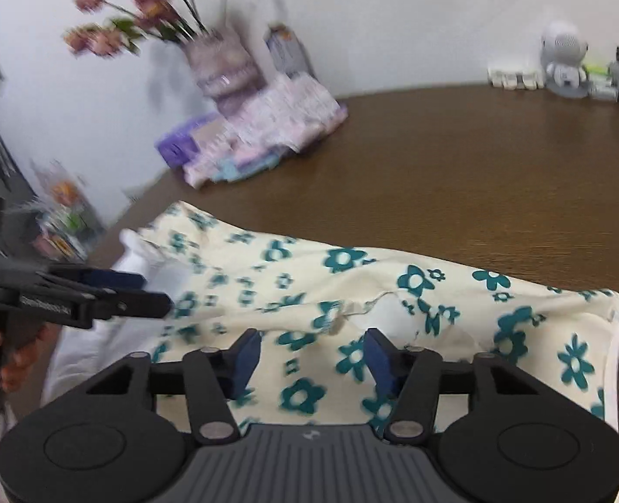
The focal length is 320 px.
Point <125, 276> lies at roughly 27.1 centimetres from the camera.
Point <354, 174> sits 37.9 centimetres from the camera.
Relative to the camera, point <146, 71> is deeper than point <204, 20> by 18.8 centimetres.
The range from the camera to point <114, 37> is 45.4 centimetres.
